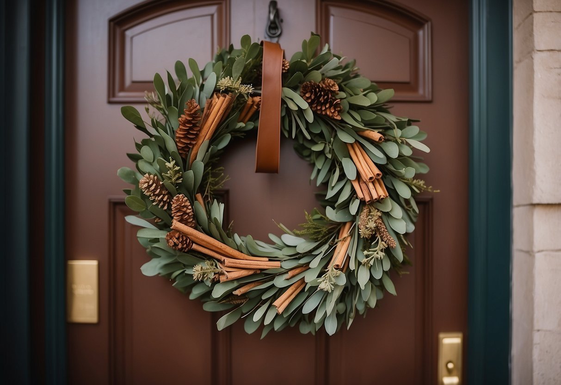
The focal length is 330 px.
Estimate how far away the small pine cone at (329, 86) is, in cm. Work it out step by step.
Edges: (320, 82), (339, 88)
True span ≈ 4.8 cm
Apparent span = sqrt((339 - 320)^2 + (88 - 82)^2) = 20 px
Distance from the camera = focal length * true span / apparent span = 330 * 4.8 / 20 = 79.2 cm
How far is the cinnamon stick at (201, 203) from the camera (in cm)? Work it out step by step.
Edges: (197, 193), (204, 211)
True span ≈ 4.8 cm
Apparent span = sqrt((204 - 197)^2 + (211 - 193)^2) = 19 px
Distance from the camera = focal length * true span / apparent span = 330 * 4.8 / 19 = 83.4 cm
